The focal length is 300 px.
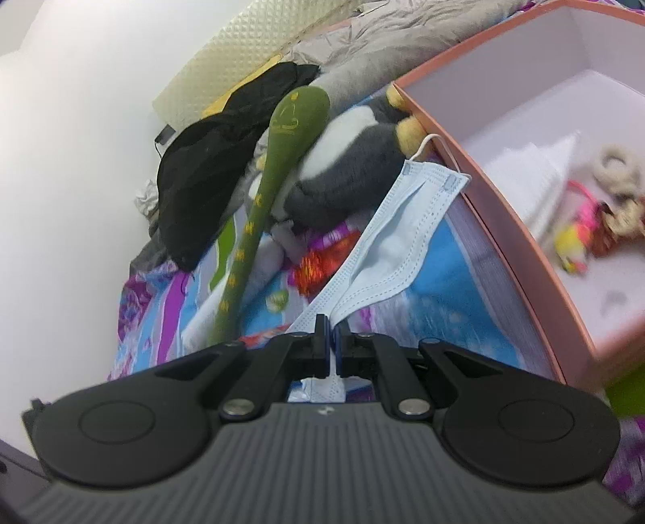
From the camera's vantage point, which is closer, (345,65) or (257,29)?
(345,65)

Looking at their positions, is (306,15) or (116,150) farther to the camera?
(116,150)

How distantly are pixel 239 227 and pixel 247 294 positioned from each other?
236 mm

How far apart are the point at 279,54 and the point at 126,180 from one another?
51.28 inches

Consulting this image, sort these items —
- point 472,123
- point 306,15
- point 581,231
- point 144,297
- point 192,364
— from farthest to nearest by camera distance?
point 306,15 > point 144,297 > point 472,123 > point 581,231 > point 192,364

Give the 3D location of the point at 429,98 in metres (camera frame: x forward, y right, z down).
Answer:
(0.314, 0.123, -0.183)

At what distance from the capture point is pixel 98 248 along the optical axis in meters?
1.337

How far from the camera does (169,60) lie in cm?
149.4

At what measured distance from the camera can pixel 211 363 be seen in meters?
0.075

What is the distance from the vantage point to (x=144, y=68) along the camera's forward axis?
1482 millimetres

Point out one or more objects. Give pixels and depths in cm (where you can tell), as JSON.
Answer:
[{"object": "black garment", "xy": [209, 177], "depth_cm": 60.1}, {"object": "long green plush stick", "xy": [278, 169], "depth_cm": 38.3}, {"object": "pink box", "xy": [483, 194]}, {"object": "light blue face mask", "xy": [395, 242], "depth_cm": 13.8}]

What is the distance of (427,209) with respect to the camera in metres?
0.129

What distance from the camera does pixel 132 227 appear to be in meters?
1.613

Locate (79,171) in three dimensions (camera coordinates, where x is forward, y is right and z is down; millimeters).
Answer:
(1339, -1551, -487)

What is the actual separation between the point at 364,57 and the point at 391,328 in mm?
546

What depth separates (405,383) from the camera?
0.066 m

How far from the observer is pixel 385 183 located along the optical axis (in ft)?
1.044

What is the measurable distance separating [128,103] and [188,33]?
2.190 feet
